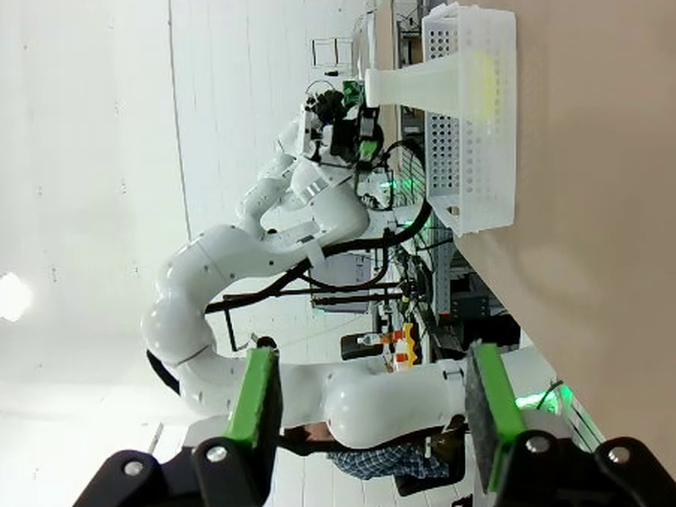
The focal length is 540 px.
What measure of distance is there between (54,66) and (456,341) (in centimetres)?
365.1

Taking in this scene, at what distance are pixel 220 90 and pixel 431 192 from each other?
3592mm

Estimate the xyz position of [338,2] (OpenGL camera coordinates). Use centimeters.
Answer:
(-0.4, 196.6, -393.5)

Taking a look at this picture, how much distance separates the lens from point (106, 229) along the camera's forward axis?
13.846ft

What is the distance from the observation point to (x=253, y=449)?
10.7 cm

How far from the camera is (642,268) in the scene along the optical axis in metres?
0.378

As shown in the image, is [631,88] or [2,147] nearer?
[631,88]

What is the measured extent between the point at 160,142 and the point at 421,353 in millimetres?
2956

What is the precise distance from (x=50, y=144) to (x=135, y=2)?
4.365ft

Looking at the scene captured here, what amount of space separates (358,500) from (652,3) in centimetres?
303.3

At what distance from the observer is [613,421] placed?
0.426 meters

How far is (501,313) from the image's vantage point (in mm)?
2070

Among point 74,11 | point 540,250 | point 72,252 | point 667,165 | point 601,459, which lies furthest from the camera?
point 72,252

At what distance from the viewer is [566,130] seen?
49.2 cm

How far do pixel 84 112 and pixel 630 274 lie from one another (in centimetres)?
432.7

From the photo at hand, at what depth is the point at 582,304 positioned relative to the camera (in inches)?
19.19

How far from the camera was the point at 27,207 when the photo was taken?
4035 mm

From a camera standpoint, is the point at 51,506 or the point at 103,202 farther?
the point at 103,202

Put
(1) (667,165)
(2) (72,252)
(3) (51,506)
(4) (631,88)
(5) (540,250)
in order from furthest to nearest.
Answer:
(2) (72,252), (3) (51,506), (5) (540,250), (4) (631,88), (1) (667,165)

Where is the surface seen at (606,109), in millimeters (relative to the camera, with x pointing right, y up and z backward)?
(227, 120, -409)

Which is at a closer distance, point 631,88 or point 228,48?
point 631,88

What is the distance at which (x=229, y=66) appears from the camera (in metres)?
3.997

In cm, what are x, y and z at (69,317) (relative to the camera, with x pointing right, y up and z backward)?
(-238.1, -58.9, -438.9)
